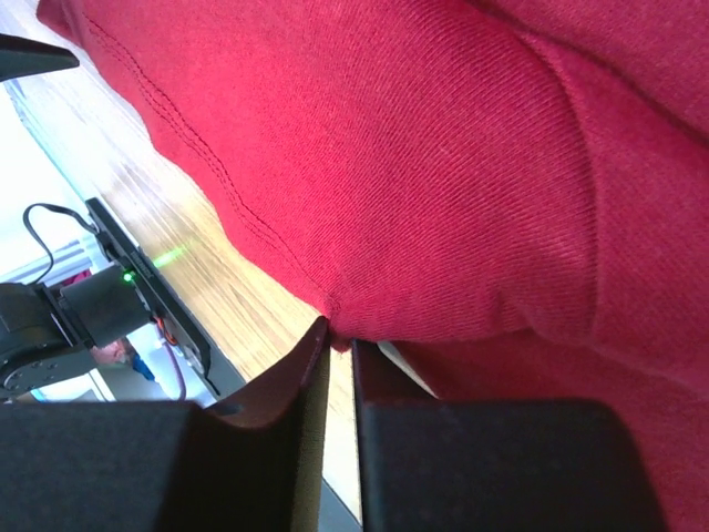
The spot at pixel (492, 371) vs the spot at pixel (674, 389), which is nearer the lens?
The spot at pixel (674, 389)
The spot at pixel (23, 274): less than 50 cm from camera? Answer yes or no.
No
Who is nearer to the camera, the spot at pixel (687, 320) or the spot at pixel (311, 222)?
The spot at pixel (687, 320)
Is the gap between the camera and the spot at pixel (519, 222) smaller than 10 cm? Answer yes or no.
Yes
